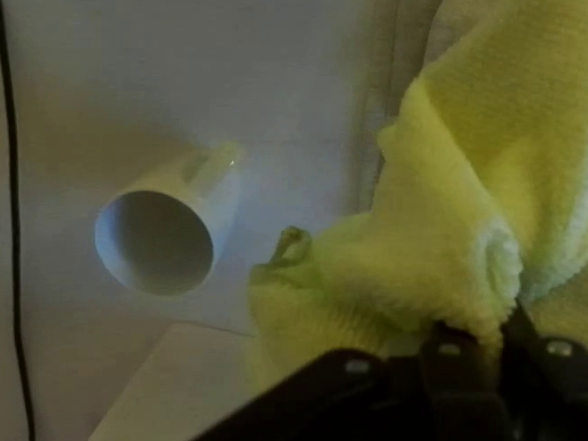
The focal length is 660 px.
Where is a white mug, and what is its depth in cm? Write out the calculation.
Location: (164, 223)
Opposite edges: (111, 272), (238, 183)
Apparent size = sqrt((238 - 111)^2 + (272 - 183)^2) = 155 px
Real size ≈ 11.7 cm
Distance = focal length * real size / apparent size = 660 * 11.7 / 155 = 49.8 cm
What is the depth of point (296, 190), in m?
0.512
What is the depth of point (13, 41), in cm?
48.4
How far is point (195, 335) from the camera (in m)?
0.565
